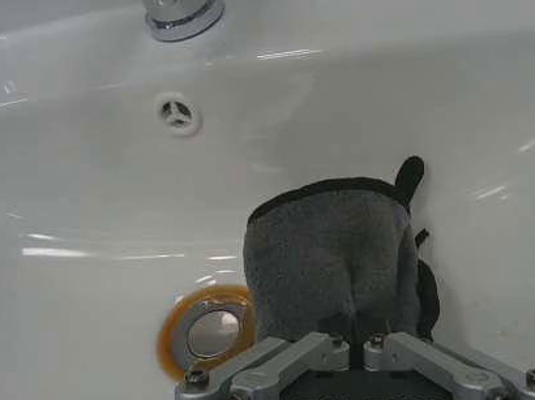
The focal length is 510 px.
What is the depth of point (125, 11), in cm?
35.4
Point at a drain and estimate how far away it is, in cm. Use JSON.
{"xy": [178, 114], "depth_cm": 30.2}
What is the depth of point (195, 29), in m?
0.310
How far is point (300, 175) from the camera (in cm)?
31.1
